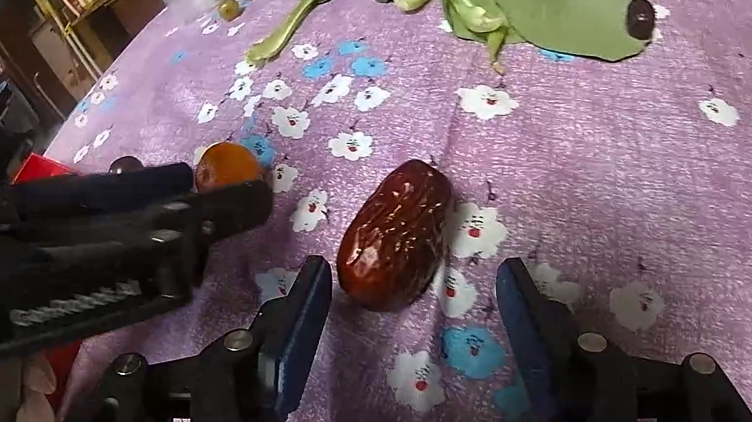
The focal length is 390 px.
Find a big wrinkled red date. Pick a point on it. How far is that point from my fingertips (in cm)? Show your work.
Where the fingertips would meet: at (415, 271), depth ≈ 12.9 cm
Big wrinkled red date: at (394, 245), depth ≈ 11.6 cm
Ahead = object depth - fingertip depth = 11.6 - 12.9 = -1.3 cm
Right of the fingertips ≈ -0.6 cm
Down from the fingertips ≈ -1.2 cm
Total distance = sqrt(ahead^2 + right^2 + down^2) = sqrt((-1.3)^2 + (-0.6)^2 + (-1.2)^2) = 1.9 cm
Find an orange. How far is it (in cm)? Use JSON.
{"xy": [224, 164], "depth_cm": 15.9}
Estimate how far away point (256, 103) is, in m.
0.231
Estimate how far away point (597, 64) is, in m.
0.183
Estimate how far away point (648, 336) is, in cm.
9.9
